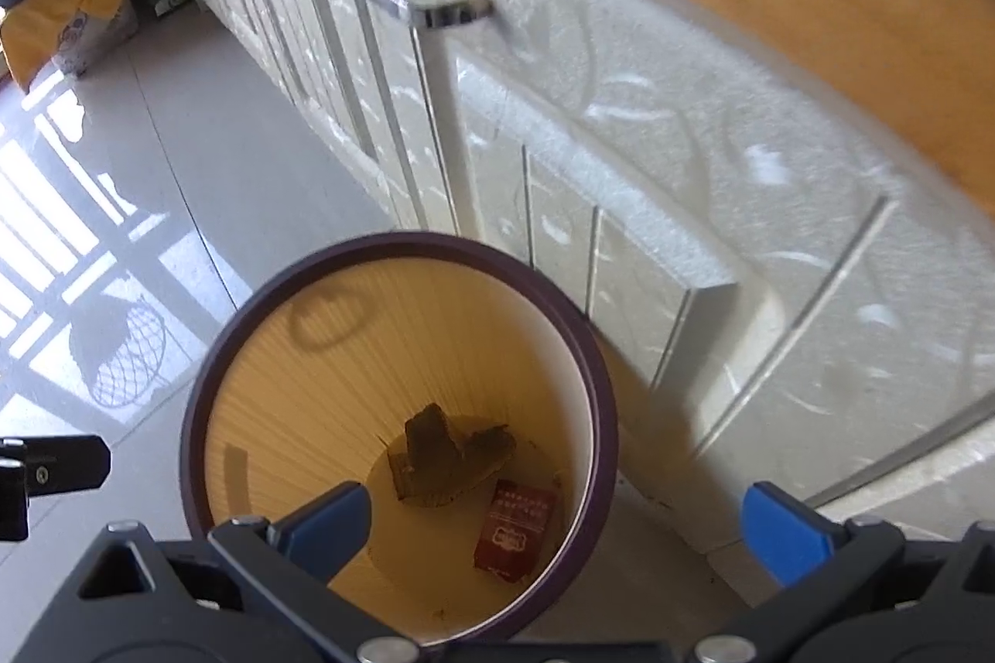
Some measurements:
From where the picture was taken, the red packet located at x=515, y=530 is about 478mm away.
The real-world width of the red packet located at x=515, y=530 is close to 55mm.
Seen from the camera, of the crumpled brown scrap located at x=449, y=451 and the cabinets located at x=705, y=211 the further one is the crumpled brown scrap.
